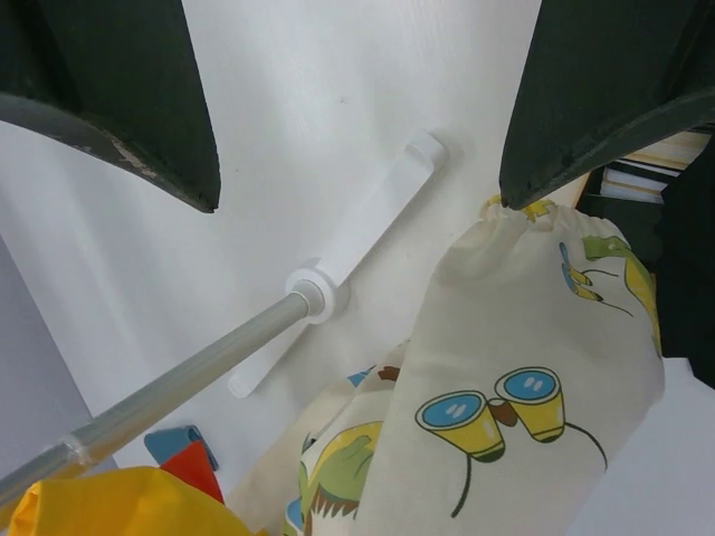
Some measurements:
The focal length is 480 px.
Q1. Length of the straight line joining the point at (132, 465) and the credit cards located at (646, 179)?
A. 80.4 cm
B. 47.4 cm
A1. A. 80.4 cm

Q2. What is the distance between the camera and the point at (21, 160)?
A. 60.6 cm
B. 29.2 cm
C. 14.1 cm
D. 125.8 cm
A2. A. 60.6 cm

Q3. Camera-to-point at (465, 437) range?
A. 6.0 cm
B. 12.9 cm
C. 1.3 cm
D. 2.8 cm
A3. B. 12.9 cm

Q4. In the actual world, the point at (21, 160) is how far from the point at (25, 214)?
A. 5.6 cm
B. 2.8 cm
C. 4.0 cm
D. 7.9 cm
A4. D. 7.9 cm

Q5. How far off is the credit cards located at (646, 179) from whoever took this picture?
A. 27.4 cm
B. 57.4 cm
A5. A. 27.4 cm

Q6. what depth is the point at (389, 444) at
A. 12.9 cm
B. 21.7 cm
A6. A. 12.9 cm

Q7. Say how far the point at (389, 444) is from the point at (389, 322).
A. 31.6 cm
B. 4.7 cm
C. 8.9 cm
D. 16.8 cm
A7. A. 31.6 cm

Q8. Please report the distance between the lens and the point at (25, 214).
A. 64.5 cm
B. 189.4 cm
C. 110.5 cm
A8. A. 64.5 cm

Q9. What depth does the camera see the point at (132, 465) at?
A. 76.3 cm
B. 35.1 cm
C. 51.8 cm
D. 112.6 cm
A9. A. 76.3 cm

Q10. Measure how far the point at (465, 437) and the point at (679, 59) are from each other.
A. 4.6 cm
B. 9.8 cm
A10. B. 9.8 cm

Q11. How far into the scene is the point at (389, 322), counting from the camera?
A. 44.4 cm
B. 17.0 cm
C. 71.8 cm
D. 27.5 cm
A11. A. 44.4 cm

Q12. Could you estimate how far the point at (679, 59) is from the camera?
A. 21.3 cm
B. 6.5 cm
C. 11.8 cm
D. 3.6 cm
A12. B. 6.5 cm

